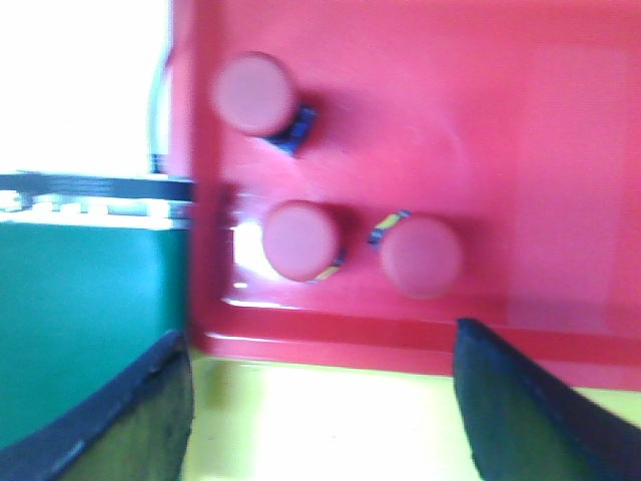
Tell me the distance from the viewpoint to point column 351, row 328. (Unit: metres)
0.290 m from the camera.
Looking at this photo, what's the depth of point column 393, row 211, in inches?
Roughly 11.8 in.
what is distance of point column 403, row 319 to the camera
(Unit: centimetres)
The camera is 29.9 cm from point column 403, row 319.
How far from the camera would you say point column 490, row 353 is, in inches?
Roughly 3.8 in.
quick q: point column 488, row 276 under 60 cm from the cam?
yes
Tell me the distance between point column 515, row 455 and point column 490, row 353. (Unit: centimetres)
Straight line: 1.8 cm.
